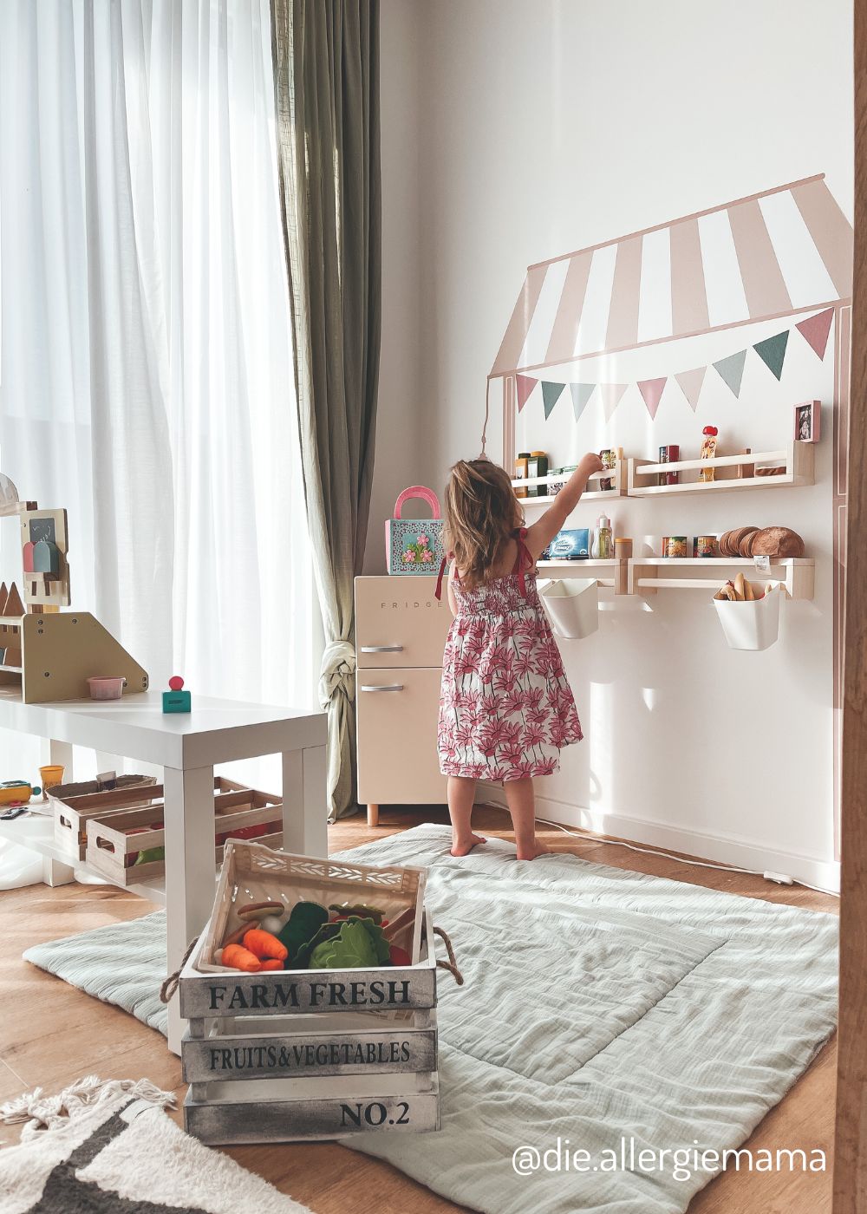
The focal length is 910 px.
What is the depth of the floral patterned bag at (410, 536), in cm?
339.3
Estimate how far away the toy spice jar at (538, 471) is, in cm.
333.0
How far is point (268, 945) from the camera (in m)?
1.531
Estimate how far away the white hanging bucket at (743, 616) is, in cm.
256.8
